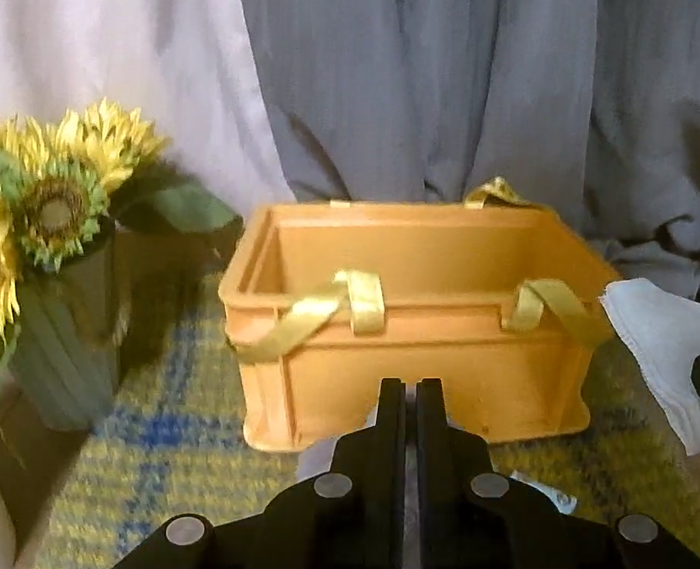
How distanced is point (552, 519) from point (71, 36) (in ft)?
1.662

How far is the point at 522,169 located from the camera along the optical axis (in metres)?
0.432

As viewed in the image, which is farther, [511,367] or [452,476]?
[511,367]

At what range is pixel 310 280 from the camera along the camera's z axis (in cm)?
47.5

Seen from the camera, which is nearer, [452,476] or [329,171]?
[452,476]

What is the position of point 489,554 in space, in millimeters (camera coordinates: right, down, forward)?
(21, 43, 65)

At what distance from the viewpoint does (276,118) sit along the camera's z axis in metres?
0.488

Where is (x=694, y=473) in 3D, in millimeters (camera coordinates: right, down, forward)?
(287, 167, 306)

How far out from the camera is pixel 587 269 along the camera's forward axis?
13.79 inches

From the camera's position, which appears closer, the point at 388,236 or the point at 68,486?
the point at 68,486

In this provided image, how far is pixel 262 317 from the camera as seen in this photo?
0.296m

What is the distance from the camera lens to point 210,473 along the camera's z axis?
0.336m

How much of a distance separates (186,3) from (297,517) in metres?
0.459

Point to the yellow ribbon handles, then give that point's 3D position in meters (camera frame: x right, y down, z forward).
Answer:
(330,311), at (-0.012, 0.016, 0.287)

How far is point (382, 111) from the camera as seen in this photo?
0.401 m

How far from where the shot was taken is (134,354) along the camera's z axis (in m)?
0.457

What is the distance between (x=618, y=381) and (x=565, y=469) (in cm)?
14.4

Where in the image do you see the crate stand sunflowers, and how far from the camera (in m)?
[4, 225], 0.217 m

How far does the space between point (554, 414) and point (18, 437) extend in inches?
18.96

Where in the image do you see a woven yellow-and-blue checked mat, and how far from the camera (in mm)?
(167, 466), 337 mm
